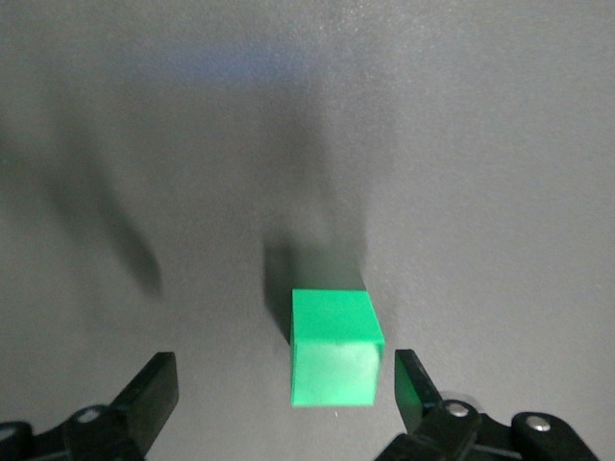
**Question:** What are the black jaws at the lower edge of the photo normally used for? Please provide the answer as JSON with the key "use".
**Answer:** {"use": "gripping and holding objects"}

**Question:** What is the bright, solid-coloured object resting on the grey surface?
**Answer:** A green cube

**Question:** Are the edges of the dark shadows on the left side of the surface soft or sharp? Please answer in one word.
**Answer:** Soft

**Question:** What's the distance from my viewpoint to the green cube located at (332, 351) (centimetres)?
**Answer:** 14.1

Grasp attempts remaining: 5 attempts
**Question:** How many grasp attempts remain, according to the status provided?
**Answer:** There are 5 grasp attempts remaining.

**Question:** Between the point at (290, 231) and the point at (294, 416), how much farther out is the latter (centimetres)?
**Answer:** 4.6

